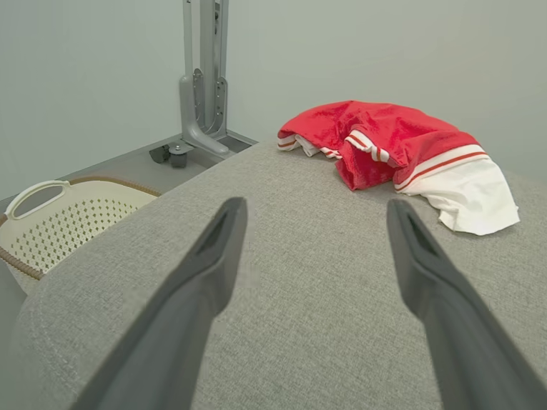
The segment joining the garment seen at x=398, y=149 and the point at x=498, y=272 has a length of 143 mm.
The distance between the lens and the garment seen at x=398, y=149 is 340 mm.
Of the point at x=181, y=196 and the point at x=217, y=391, the camera is farther from the point at x=181, y=196.
In this photo, of the point at x=329, y=118 and the point at x=97, y=69, the more distant one is the point at x=97, y=69.
The distance between the lens and the point at x=503, y=85 is 660 mm.
The straight-line distance between the point at x=97, y=69 and the point at x=503, y=85 is 850 mm.
